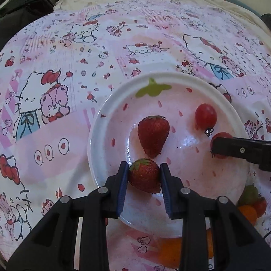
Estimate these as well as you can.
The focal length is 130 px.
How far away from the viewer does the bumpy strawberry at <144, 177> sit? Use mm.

approximately 107 mm

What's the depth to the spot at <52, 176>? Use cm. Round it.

approximately 12 cm

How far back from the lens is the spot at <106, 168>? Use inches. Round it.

approximately 5 in

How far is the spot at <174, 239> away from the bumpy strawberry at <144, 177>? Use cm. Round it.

approximately 9 cm

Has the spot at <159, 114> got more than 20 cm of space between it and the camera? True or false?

false

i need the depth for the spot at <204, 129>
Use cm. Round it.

approximately 15 cm

